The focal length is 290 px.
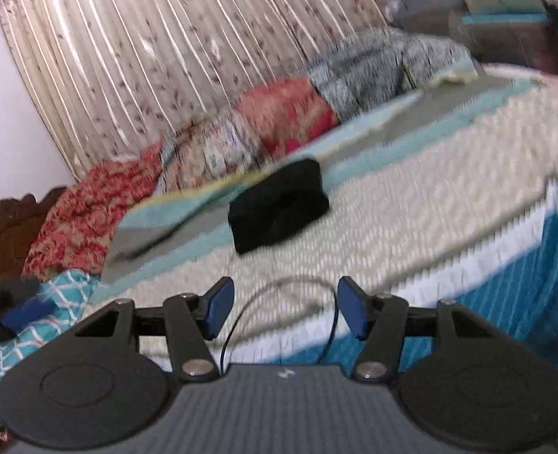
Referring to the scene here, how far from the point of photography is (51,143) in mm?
1300

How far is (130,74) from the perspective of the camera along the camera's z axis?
1213 millimetres

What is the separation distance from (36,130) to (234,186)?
1.409m

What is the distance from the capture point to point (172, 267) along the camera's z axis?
0.678 metres

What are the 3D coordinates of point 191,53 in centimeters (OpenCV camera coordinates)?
(-42.4, -82.2, 119.5)

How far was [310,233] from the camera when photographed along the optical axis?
0.494m

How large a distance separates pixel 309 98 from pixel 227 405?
828mm

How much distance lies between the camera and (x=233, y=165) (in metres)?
0.794

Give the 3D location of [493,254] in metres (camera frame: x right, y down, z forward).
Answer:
(0.228, 0.033, 0.253)

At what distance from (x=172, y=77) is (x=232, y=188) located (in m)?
0.870

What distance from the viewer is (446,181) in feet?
1.293

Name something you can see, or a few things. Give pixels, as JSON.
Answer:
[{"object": "teal patterned cloth", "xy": [35, 327]}, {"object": "cream chevron band", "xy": [409, 228]}]

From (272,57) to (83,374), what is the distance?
57.44 inches

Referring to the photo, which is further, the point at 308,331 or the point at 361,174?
the point at 361,174

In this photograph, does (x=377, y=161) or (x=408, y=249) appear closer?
(x=408, y=249)

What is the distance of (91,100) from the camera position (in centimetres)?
125.4

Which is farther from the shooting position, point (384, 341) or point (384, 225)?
point (384, 225)

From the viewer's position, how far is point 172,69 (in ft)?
4.013
